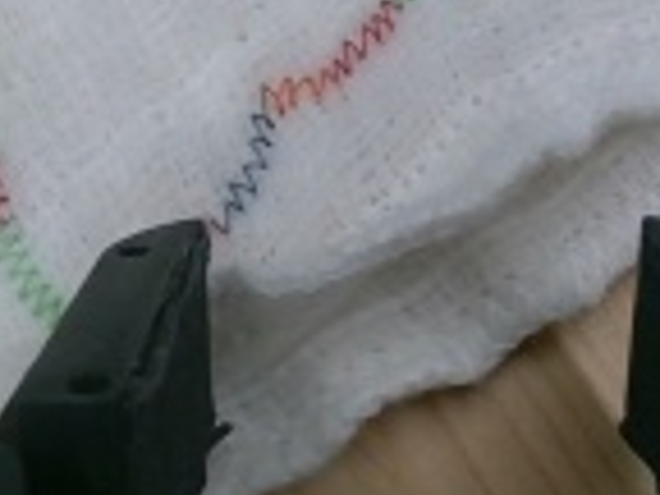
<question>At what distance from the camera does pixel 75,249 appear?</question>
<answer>10.2 cm.</answer>
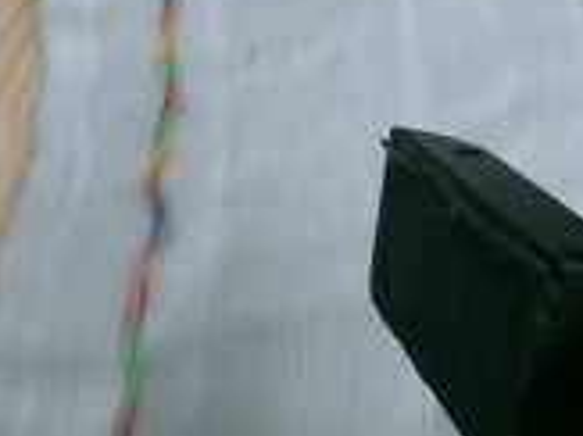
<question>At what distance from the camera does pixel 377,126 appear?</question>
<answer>18.8 cm.</answer>
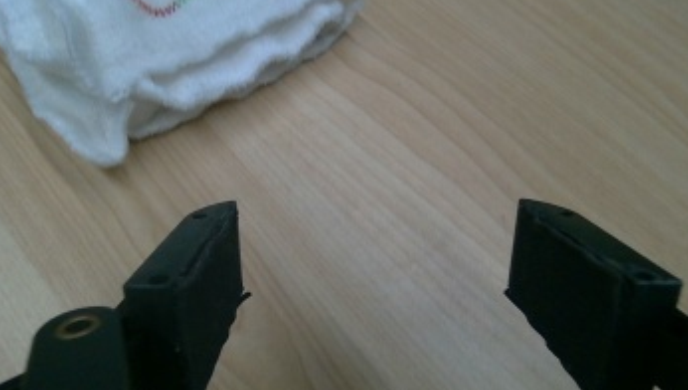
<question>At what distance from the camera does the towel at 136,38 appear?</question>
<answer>15.3 cm.</answer>
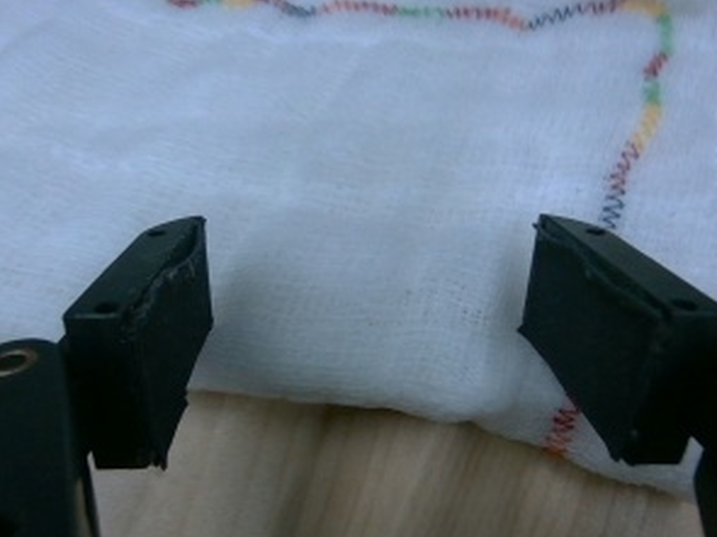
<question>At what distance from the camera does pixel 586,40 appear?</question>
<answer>12.7 cm.</answer>
